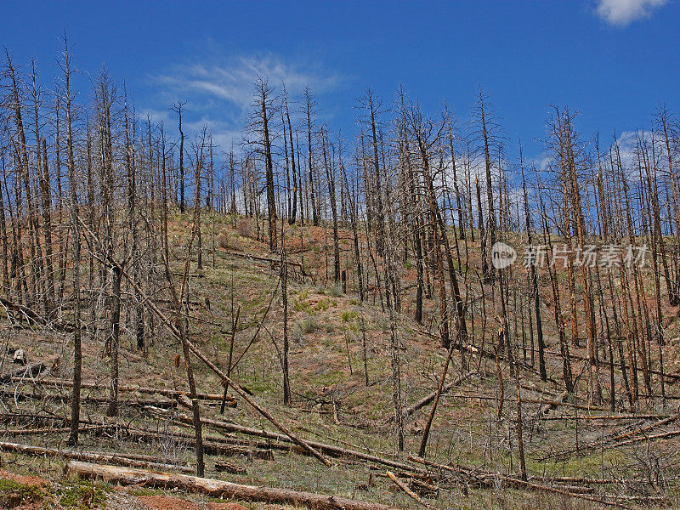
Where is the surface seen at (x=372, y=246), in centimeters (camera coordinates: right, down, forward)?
(260, -71, 3734)

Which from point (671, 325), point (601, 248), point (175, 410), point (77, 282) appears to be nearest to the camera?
point (77, 282)

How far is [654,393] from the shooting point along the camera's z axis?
2128 cm

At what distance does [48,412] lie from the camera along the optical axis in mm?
9648

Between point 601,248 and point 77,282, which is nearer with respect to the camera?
point 77,282

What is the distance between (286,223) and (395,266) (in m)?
33.2

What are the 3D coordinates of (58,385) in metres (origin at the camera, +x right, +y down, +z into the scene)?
(-6.73, 3.12, 11.21)

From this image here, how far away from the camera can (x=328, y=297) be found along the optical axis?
25688mm

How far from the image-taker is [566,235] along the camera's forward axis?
18.3 meters

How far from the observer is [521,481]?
955 cm

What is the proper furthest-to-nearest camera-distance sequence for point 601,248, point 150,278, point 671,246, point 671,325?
point 671,246 > point 671,325 > point 601,248 > point 150,278

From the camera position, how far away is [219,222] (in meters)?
42.8

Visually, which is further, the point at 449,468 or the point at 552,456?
the point at 552,456

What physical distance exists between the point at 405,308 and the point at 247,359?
41.8 feet

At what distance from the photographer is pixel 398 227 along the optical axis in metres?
12.2

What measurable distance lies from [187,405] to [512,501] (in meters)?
9.14

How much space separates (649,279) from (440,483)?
1372 inches

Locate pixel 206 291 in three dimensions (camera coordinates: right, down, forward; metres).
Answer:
(-7.70, 2.14, 27.16)

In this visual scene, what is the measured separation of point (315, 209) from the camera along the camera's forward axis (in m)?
43.8

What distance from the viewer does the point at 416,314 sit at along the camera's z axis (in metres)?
25.8

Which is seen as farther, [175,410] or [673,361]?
[673,361]

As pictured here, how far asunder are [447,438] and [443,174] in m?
8.39

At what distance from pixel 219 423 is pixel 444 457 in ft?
19.7
